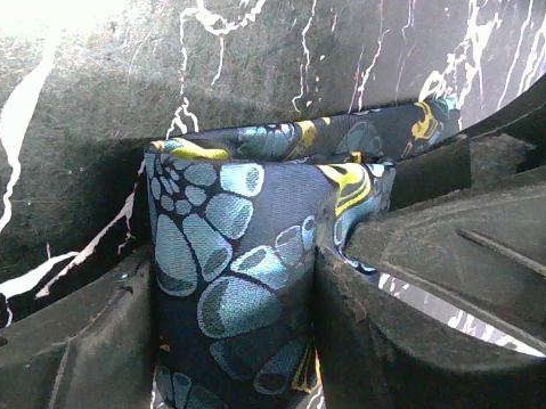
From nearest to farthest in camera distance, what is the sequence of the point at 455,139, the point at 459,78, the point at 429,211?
the point at 429,211
the point at 455,139
the point at 459,78

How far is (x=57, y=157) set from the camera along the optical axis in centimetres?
11.6

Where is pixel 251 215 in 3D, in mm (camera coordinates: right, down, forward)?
(-5, 2, 109)

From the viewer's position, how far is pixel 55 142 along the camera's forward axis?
4.51 inches

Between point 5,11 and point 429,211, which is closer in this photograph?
point 5,11

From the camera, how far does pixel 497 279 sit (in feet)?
0.547

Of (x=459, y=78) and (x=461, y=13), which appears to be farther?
(x=459, y=78)

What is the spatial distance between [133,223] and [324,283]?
0.058m

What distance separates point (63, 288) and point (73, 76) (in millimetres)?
56

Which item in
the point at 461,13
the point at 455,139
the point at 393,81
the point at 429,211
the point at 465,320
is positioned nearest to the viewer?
the point at 429,211

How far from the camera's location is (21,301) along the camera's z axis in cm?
12.1

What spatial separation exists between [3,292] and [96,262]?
25 mm

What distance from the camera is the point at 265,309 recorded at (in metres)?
0.115

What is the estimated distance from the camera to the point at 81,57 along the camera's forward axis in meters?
0.113

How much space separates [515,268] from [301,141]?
8.1cm

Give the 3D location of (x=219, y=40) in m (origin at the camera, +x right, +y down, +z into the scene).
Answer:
(-0.016, -0.048, 0.141)

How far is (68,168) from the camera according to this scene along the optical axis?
119 mm

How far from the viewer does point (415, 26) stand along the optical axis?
0.710 ft

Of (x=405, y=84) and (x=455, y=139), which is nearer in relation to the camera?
(x=455, y=139)

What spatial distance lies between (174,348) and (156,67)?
0.238 feet

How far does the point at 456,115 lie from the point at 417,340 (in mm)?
211

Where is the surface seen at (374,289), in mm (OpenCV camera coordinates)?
(21, 18, 107)

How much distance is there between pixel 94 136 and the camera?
121 mm
